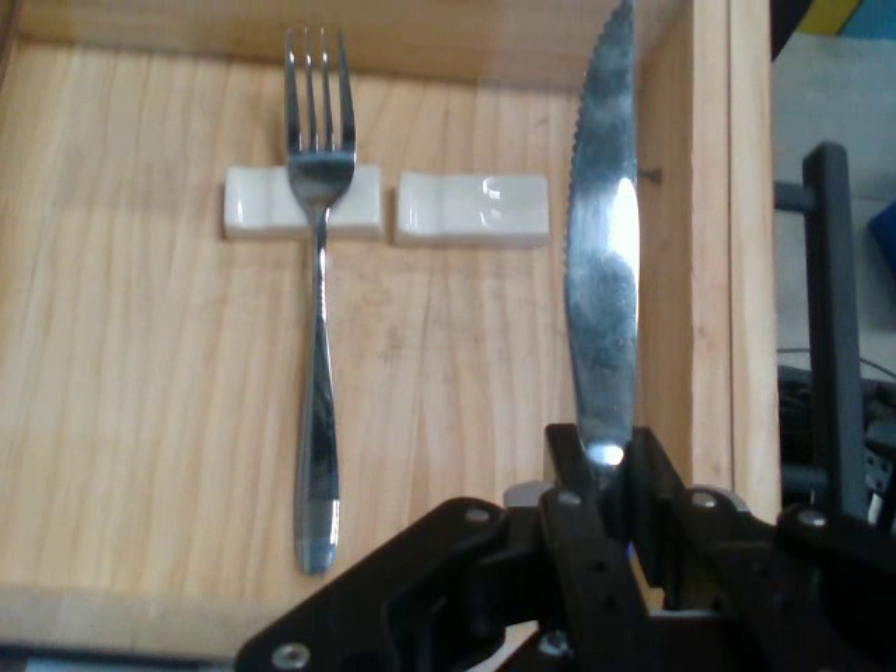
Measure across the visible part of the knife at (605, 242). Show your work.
True size ≈ 1.4 cm
Edge pixels: (567, 241), (638, 243)
Size in pixels = √((638 − 567)² + (243 − 241)²) = 71 px
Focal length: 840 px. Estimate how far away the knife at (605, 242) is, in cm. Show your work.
Distance from the camera = focal length × true size ÷ size in pixels = 840 × 1.4 ÷ 71 = 16.6 cm
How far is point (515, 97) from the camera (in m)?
0.443
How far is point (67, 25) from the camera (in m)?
0.430
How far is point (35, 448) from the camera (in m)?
0.388
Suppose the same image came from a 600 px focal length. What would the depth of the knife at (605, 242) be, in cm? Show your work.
Distance from the camera = focal length × true size ÷ size in pixels = 600 × 1.4 ÷ 71 = 11.8 cm
